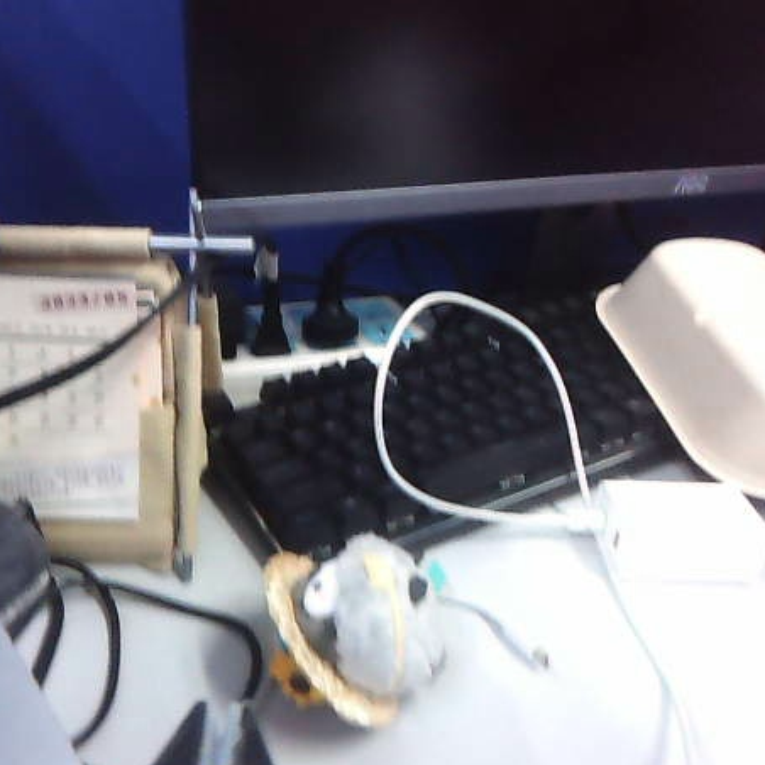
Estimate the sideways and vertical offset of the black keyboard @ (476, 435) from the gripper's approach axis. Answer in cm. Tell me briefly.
Move the gripper 10.3 centimeters right and 13.5 centimeters down.
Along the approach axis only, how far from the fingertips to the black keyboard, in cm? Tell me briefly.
I'd say 29.2 centimeters.
